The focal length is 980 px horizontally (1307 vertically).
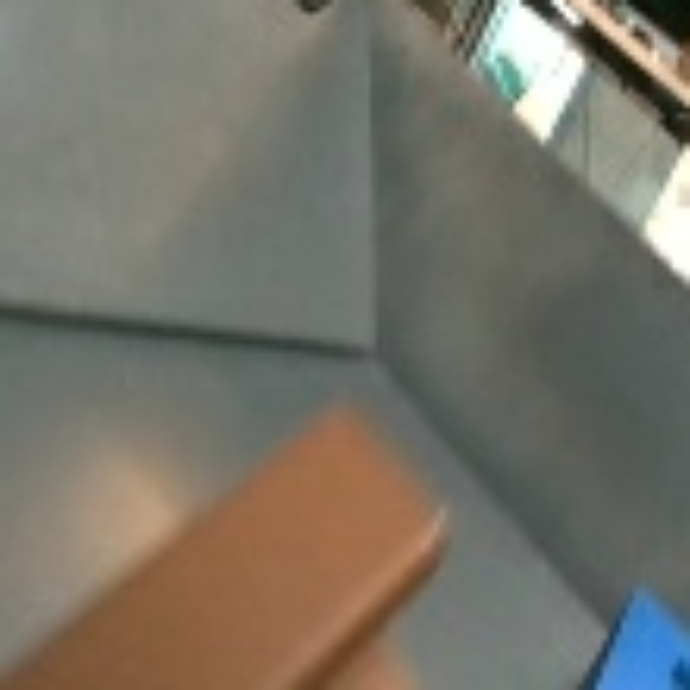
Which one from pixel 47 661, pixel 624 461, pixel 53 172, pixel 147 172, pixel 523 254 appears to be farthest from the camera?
pixel 523 254

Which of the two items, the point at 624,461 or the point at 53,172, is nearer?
the point at 53,172

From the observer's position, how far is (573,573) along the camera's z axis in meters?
0.555

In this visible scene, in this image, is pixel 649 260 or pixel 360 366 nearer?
pixel 649 260

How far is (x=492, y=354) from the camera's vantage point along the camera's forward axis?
23.59 inches

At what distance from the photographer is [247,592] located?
149 millimetres

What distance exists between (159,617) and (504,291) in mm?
476

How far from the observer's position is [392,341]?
0.633 metres

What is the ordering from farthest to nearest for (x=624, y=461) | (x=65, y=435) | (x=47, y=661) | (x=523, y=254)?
1. (x=523, y=254)
2. (x=624, y=461)
3. (x=65, y=435)
4. (x=47, y=661)

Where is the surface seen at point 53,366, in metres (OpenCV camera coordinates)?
(-0.115, 0.007, 0.412)

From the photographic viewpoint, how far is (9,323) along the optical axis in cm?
41.7

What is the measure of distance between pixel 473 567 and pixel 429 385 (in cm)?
13.3

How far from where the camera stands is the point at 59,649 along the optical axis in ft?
0.468

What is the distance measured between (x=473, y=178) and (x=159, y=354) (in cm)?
24.2

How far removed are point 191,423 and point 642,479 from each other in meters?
0.259

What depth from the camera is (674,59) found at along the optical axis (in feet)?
7.507

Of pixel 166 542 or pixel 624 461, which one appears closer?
pixel 166 542

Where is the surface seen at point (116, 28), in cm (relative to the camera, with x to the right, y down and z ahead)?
(-10.6, -11.3, 48.0)

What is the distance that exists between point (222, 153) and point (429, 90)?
0.573 feet

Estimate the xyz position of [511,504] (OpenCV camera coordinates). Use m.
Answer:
(0.100, 0.072, 0.579)

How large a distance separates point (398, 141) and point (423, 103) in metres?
0.025

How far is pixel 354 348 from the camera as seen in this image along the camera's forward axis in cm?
61.8

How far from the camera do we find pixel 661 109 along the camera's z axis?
205.9 centimetres
